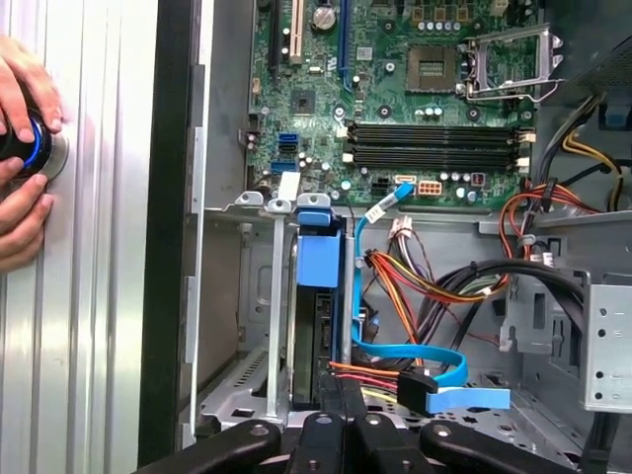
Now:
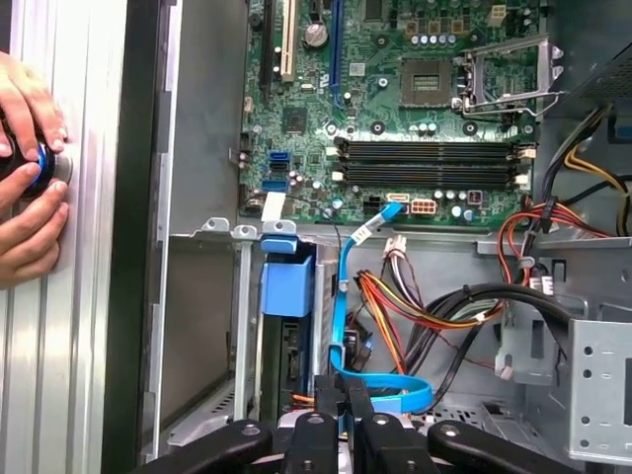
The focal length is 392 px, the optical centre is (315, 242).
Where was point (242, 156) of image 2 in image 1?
[251, 137]
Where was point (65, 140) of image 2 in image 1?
[62, 120]
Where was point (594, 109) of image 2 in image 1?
[589, 97]
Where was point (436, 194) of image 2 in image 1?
[442, 175]
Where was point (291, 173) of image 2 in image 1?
[300, 154]
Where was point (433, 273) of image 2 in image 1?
[436, 252]
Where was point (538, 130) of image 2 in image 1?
[536, 116]
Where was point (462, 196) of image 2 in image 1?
[466, 177]
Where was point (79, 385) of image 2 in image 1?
[79, 370]
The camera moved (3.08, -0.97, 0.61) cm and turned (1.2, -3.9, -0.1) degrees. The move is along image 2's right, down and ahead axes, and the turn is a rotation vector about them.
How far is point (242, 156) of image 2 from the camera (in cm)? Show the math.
Same point in image 1: (251, 137)
Lens distortion: small
Corrected for the turn = (251, 137) rotated by (-1.2, 3.9, 0.1) degrees = (279, 147)
Parallax in x = 279 - 242 = 37 px
Pixels from centre = 279 - 315 = -36 px
Depth = (focal length × move right - pixels from centre × move ahead) / parallax = (392 × 3.08 - (-36) × 0.61) / 37 = (1207.36 - (-21.96)) / 37 = 1229.32 / 37 = 33.2 cm
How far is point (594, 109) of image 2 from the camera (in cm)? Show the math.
Same point in image 1: (589, 97)
Lens distortion: small
Corrected for the turn = (589, 97) rotated by (-1.2, 3.9, 0.1) degrees = (629, 100)
Parallax in x = 629 - 594 = 35 px
Pixels from centre = 629 - 315 = 314 px
Depth = (focal length × move right - pixels from centre × move ahead) / parallax = (392 × 3.08 - 314 × 0.61) / 35 = (1207.36 - 191.54) / 35 = 1015.82 / 35 = 29.0 cm
